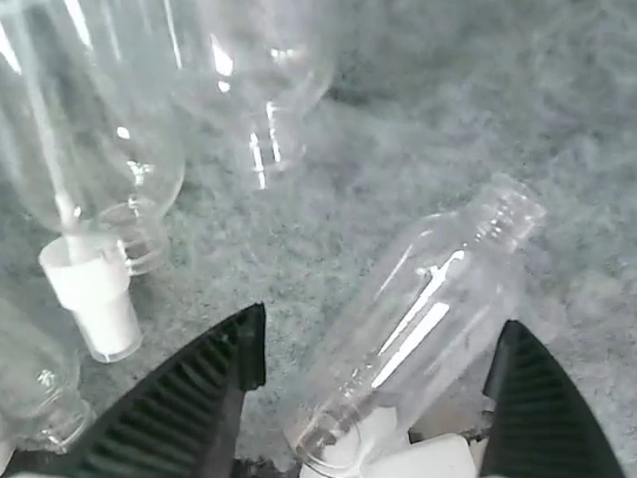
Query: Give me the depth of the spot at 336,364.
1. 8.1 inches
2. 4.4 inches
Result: 1
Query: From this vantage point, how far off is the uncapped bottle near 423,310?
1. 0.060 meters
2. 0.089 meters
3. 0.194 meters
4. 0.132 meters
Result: 3
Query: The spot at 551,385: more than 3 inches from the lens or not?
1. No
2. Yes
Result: 2
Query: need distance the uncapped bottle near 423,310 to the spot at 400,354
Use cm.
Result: 2.2 centimeters
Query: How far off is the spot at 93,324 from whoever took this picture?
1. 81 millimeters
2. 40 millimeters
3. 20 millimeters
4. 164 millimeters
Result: 4
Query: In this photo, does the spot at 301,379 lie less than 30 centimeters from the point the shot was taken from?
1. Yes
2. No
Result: 1
